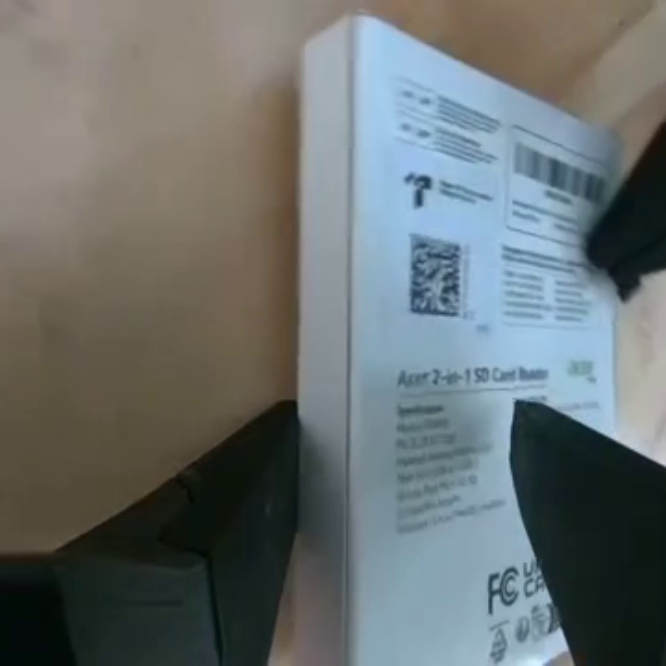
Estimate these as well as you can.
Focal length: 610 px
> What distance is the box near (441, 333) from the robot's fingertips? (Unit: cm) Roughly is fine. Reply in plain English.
The box near (441, 333) is 2 cm away.
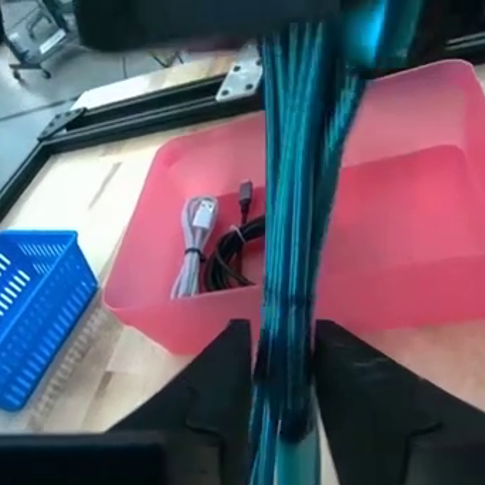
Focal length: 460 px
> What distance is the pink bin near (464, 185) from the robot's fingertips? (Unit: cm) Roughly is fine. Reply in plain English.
The pink bin near (464, 185) is 28 cm away.
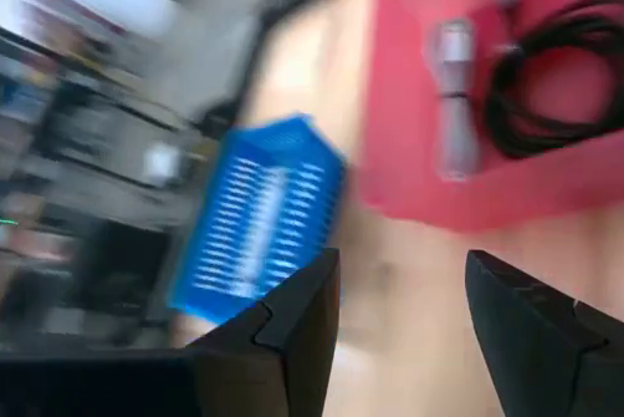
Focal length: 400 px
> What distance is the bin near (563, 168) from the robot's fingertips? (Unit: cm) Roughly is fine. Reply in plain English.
The bin near (563, 168) is 7 cm away.
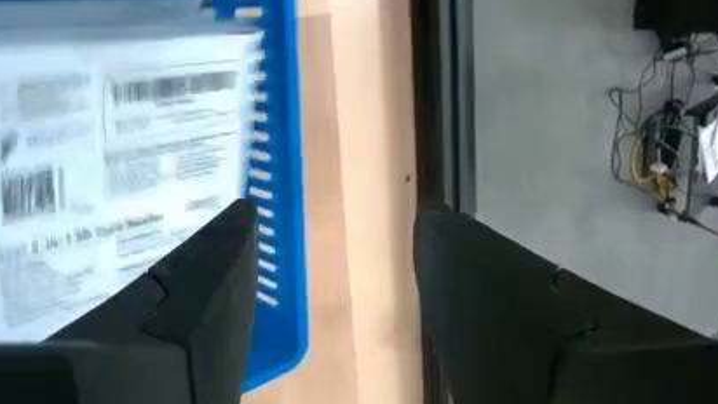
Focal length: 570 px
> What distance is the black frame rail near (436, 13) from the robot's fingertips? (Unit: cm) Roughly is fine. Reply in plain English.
The black frame rail near (436, 13) is 20 cm away.
